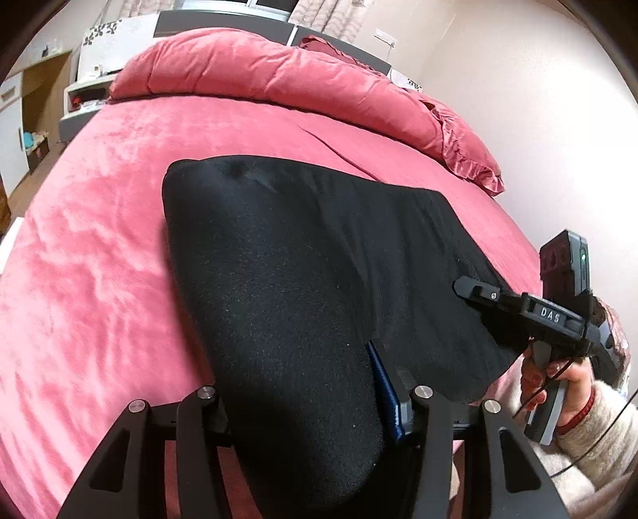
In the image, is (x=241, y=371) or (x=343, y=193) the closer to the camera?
(x=241, y=371)

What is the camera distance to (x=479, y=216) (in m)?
0.619

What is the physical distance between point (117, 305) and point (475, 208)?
34.68 inches

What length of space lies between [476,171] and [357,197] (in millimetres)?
1008

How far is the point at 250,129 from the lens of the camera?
378mm

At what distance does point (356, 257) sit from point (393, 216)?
0.249 ft

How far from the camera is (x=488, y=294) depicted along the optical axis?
0.178 m

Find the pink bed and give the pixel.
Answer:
(91, 280)

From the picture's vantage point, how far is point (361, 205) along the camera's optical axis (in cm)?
20.3

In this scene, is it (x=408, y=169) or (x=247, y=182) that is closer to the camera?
(x=247, y=182)

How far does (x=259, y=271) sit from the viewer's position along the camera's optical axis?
11.6 cm

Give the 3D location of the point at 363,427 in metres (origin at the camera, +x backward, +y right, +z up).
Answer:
(-0.081, 0.019, -0.058)

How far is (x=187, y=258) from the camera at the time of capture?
4.57 inches

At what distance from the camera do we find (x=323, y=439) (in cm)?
7.5

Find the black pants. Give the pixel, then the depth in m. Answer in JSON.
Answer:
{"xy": [303, 280], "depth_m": 0.126}

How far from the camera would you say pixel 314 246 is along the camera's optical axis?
0.490 ft

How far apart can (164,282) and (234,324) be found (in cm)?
11.7

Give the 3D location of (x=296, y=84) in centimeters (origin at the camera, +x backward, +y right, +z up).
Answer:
(-50.0, -4.9, 51.3)

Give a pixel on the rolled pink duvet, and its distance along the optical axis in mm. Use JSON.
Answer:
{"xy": [279, 80], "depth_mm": 477}

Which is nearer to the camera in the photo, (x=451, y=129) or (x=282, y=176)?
(x=282, y=176)
